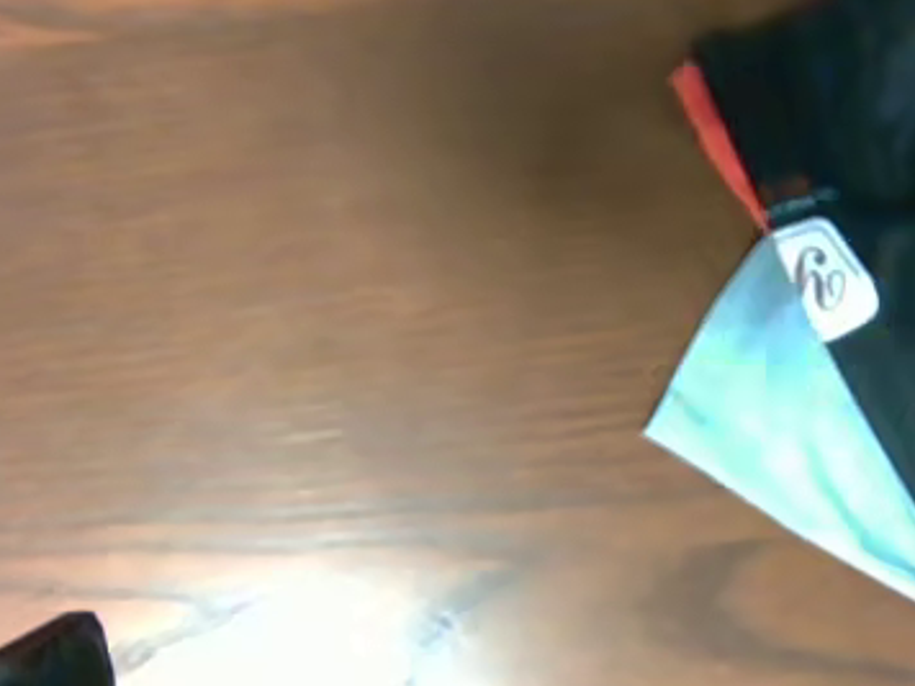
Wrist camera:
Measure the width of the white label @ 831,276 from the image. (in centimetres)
Around 2.0 centimetres across.

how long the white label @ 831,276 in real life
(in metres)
Looks like 0.036 metres.

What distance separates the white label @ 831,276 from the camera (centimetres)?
The camera is 25.1 centimetres from the white label @ 831,276.

